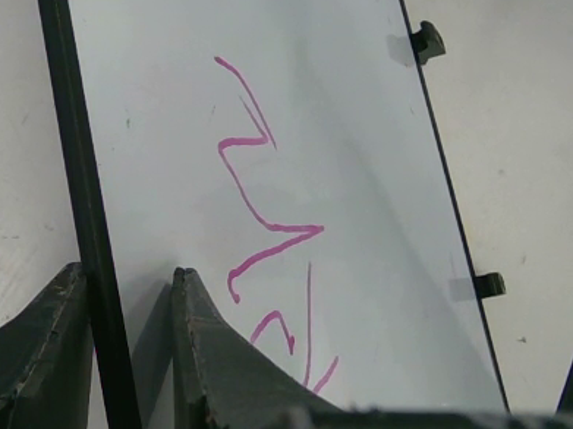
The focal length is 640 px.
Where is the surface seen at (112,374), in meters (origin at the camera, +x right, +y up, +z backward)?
(-0.030, -0.028, -0.106)

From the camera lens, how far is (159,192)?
156 mm

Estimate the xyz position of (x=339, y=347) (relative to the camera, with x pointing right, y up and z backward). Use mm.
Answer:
(16, -44, -219)

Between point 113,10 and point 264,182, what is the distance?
2.83 inches

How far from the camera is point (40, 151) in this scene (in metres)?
0.313

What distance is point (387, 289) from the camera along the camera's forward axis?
10.80 inches

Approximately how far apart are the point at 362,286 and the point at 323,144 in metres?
0.056

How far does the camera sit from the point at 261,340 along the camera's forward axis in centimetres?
17.7

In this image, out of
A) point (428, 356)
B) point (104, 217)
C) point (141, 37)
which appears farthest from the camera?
point (428, 356)

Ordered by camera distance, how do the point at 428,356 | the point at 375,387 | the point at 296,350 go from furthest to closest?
1. the point at 428,356
2. the point at 375,387
3. the point at 296,350

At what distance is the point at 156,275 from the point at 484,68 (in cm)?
36.9

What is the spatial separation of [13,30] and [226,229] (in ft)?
0.711

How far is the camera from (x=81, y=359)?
8.6 centimetres

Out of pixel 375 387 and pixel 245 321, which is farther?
pixel 375 387

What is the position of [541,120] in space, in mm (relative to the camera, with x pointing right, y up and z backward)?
(169, 64, -472)

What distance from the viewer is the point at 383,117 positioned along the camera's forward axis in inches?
12.74

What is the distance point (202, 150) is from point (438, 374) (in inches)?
7.10

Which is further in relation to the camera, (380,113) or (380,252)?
(380,113)

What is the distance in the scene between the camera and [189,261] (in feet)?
0.522

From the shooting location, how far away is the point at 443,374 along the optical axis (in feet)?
1.017

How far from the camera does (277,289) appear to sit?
7.61 inches

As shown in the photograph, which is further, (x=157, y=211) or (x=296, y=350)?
(x=296, y=350)

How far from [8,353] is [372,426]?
67mm
